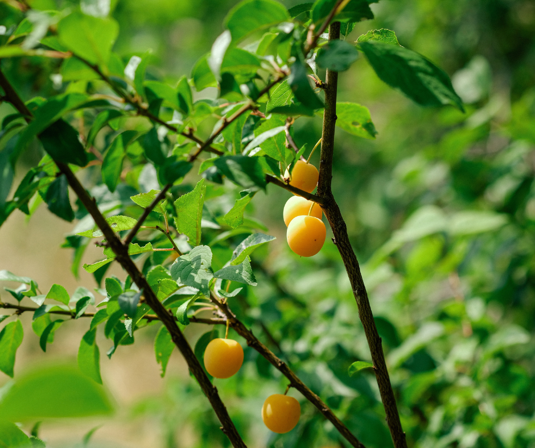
sensor-to-cluster of plums near x=303, y=212 distance	410 mm
length (the cluster of plums near x=303, y=212)	62 mm
grip width for the orange-yellow plum near x=223, y=357	27 mm
the green leaf near x=411, y=74 longest dimension	66 mm
distant one of the orange-yellow plum near x=223, y=357, the green leaf near x=411, y=74	the orange-yellow plum
